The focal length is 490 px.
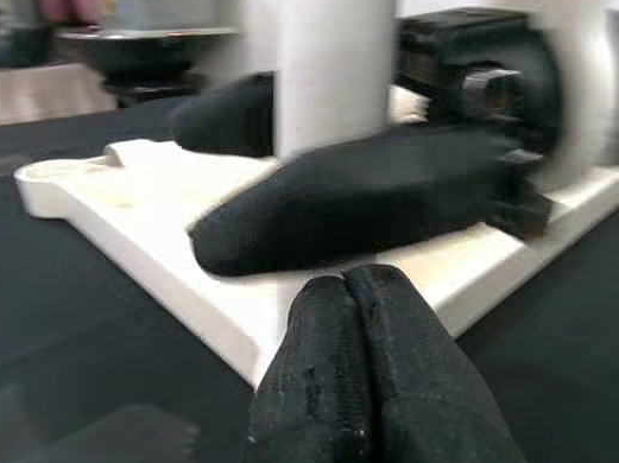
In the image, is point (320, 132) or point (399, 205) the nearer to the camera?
point (399, 205)

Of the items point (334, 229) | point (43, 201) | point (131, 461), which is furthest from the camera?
point (43, 201)

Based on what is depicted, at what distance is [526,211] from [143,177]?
1.133 ft

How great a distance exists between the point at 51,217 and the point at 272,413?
381 millimetres

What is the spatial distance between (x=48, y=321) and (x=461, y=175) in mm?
262

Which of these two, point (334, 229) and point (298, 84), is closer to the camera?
point (334, 229)

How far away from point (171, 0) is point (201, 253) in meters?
1.017

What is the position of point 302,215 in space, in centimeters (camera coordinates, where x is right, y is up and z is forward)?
(-0.1, 0.3, 8.8)

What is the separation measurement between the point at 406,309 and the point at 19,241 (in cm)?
36.0

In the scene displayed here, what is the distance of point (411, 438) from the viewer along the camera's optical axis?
5.5 centimetres

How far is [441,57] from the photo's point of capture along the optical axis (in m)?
0.119

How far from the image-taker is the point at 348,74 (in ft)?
0.362

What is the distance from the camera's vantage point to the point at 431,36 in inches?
4.73

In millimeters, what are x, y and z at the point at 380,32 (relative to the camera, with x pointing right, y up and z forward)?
(16, 45, 109)

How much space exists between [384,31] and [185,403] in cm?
18.5

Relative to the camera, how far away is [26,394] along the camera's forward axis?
228 mm

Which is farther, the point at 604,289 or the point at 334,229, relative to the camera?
the point at 604,289

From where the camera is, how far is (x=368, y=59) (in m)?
0.110

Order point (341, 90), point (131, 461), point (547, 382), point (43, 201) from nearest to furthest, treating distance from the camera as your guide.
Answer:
point (341, 90) → point (131, 461) → point (547, 382) → point (43, 201)

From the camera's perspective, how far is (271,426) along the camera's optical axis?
59mm

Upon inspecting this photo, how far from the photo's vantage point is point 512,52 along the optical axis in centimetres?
11.9

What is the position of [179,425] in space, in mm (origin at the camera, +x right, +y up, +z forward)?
(-57, -86, 211)

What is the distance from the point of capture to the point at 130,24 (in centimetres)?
95.6
